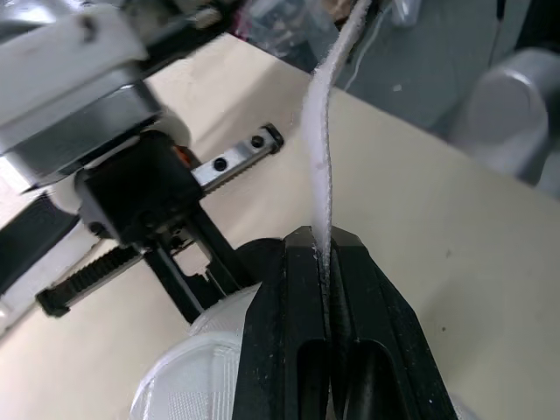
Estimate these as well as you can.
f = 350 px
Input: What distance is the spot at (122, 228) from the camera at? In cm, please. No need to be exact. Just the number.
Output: 12
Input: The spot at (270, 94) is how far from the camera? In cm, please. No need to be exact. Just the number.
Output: 25
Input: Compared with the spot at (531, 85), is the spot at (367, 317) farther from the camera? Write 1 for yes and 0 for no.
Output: 0
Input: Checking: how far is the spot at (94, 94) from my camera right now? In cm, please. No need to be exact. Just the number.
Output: 8
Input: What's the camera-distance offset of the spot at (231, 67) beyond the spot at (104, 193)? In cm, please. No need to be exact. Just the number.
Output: 18
